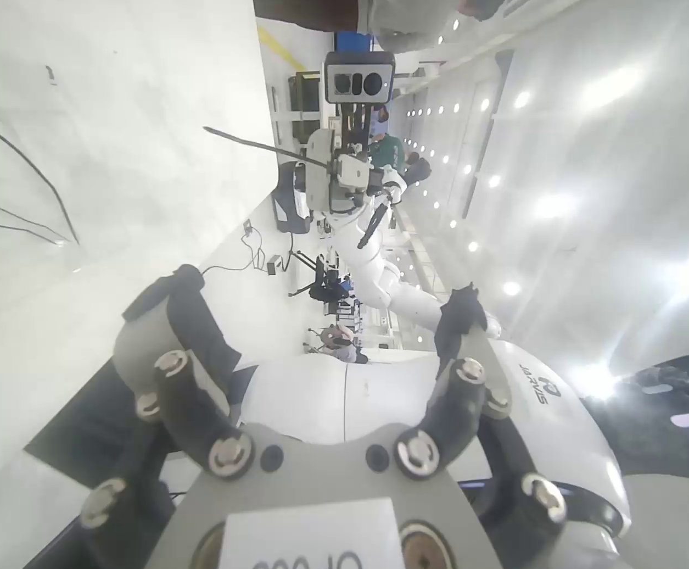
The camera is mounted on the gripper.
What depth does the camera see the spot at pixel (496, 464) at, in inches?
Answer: ~2.8 inches
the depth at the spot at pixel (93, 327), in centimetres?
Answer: ~20.4 centimetres
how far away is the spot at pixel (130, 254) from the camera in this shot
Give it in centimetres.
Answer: ~23.8 centimetres
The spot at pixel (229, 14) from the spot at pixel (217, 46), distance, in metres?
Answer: ~0.095 metres
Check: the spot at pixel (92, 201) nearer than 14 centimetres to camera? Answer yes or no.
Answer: No
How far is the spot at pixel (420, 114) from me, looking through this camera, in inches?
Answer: ~227.8 inches
